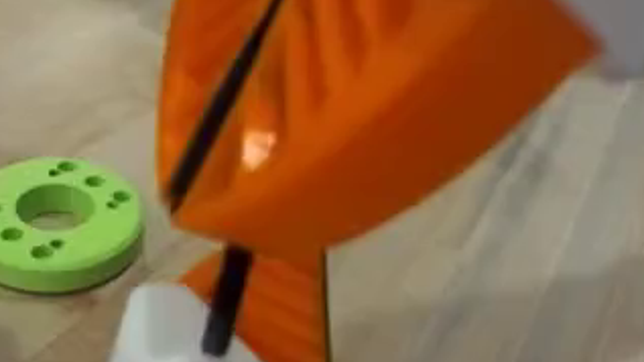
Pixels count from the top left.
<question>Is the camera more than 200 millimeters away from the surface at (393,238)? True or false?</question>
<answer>true</answer>
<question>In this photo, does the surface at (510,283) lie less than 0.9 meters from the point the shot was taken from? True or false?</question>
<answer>true</answer>
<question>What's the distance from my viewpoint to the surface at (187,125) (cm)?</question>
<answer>Somewhere near 14.4 centimeters.</answer>
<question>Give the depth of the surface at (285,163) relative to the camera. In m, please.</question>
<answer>It's 0.110 meters away.</answer>
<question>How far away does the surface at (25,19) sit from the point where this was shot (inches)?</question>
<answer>It's roughly 22.6 inches from the lens.</answer>
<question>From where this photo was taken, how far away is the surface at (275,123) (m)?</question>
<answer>0.118 meters or so.</answer>
